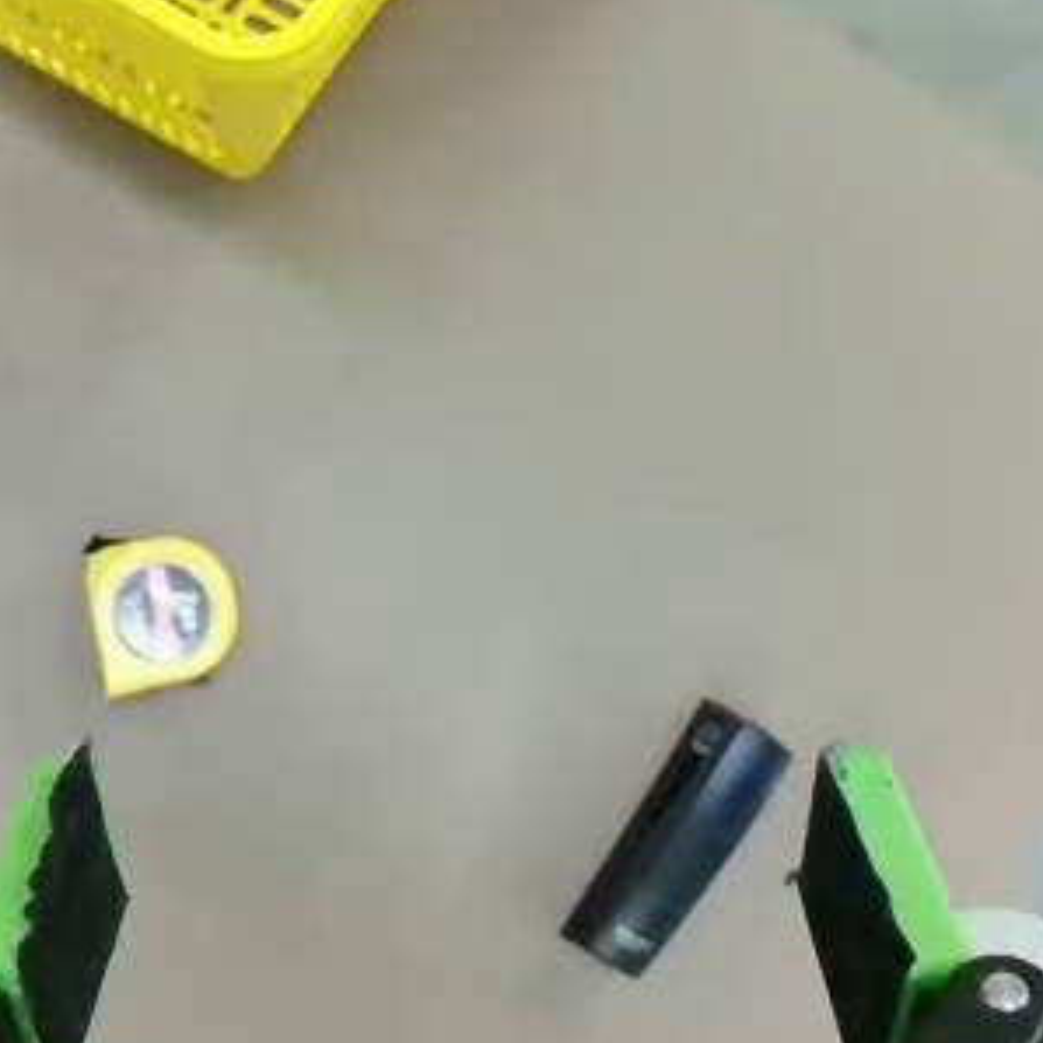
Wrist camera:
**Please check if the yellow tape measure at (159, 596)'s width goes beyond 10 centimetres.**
no

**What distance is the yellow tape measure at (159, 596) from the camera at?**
48.9 centimetres or so.

